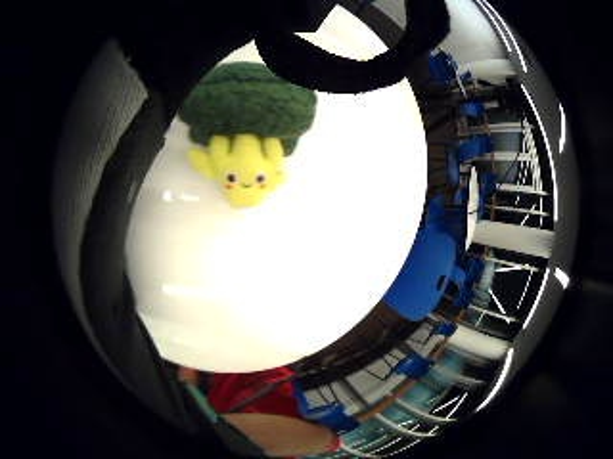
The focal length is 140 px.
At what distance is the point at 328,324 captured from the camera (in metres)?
0.28

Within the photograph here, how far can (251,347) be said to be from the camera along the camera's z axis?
203mm

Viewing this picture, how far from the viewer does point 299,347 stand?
256 millimetres

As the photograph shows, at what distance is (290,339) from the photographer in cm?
24.1

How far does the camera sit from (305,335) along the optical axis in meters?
0.26
